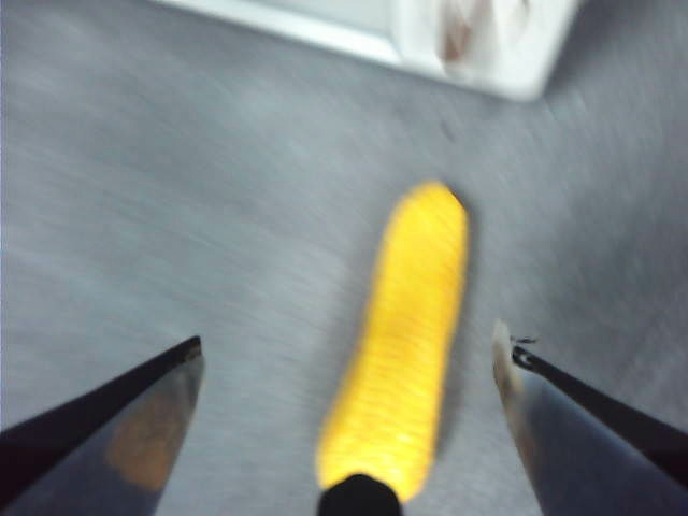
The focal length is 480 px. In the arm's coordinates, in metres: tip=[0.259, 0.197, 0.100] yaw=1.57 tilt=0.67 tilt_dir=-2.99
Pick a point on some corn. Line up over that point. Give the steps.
Corn: pixel (403, 332)
Spot straight below the gripper: (370, 367)
Error right in the picture ~ 0.014 m
Error up in the picture ~ 0.015 m
Picture right, in the arm's axes = (cos(yaw), sin(yaw)) = (cos(1.57), sin(1.57)) = (0.001, 1.000)
Picture up, in the arm's axes = (-sin(yaw), cos(yaw)) = (-1.000, 0.001)
Move = error right * picture right + error up * picture up = 0.014 * (0.001, 1.000) + 0.015 * (-1.000, 0.001) = (-0.015, 0.014) m
Goal = tip + move = (0.259, 0.197) + (-0.015, 0.014) = (0.244, 0.211) m
Distance to move = sqrt((-0.015)**2 + 0.014**2) = 0.021 m
Lined up before the move (within 0.02 m)? 0.021 >= 0.02, so no
